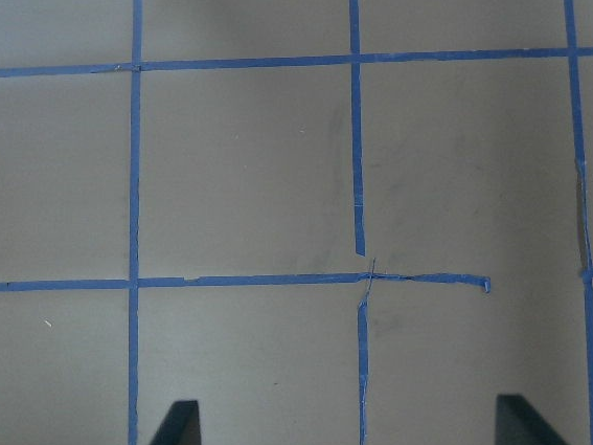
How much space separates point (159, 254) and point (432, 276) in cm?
29.3

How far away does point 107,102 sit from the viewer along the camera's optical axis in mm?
546

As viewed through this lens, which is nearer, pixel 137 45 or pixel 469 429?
pixel 469 429

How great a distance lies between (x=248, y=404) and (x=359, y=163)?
28.1 centimetres

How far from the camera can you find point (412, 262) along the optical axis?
513 mm

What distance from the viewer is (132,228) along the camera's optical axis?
0.53 metres

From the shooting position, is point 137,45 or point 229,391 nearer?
point 229,391

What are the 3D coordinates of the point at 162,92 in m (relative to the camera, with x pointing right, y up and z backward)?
(-0.148, 0.143, -0.543)

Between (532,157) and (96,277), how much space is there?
1.597ft

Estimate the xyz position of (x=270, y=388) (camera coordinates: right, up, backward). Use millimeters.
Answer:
(-27, -175, -508)

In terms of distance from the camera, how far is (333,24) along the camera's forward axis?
0.54 m

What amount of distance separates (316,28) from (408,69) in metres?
0.11

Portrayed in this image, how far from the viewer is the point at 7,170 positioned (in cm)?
54.5

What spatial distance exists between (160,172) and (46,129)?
5.43 inches

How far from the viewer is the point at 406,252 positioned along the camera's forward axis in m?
0.51

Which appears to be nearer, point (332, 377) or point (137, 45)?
point (332, 377)

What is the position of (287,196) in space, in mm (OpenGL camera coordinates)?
(-10, 28, -526)

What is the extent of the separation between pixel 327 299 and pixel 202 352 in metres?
0.14

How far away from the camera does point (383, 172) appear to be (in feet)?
1.72

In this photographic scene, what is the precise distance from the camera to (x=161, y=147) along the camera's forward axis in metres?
0.54

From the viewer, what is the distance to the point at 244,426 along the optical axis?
50.6cm
